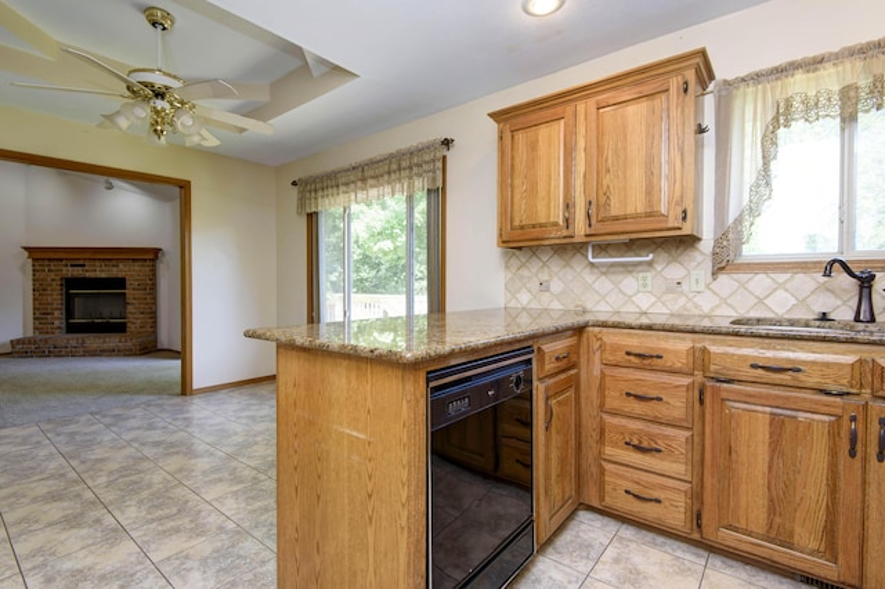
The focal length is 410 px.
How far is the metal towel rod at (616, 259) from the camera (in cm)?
239.3
